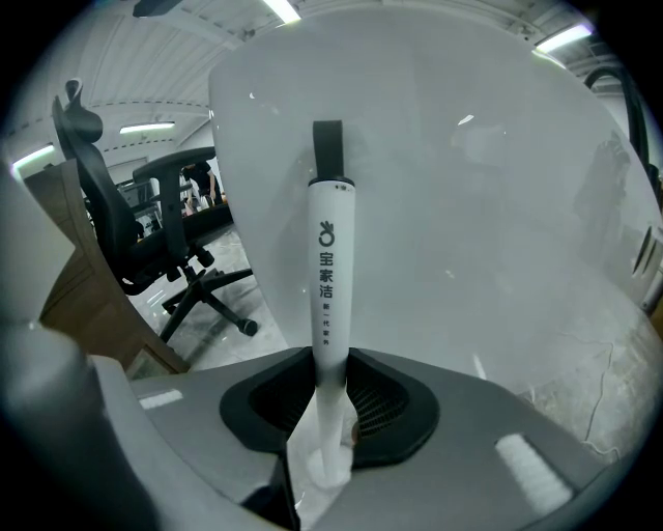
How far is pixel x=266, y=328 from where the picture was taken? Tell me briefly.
The picture puts pixel x=266, y=328 at a depth of 0.547 m.
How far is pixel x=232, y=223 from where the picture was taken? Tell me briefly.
The picture puts pixel x=232, y=223 at a depth of 0.464 m.
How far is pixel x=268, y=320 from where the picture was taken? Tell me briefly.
The picture puts pixel x=268, y=320 at a depth of 0.579 m.
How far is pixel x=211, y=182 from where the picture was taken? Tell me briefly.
The picture puts pixel x=211, y=182 at a depth of 1.878 m.
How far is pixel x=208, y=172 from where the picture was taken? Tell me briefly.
The picture puts pixel x=208, y=172 at a depth of 1.811 m.
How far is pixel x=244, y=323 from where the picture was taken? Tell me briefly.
The picture puts pixel x=244, y=323 at a depth of 0.492 m.
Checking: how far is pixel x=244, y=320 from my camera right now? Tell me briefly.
Pixel x=244, y=320 sits 0.498 m from the camera.
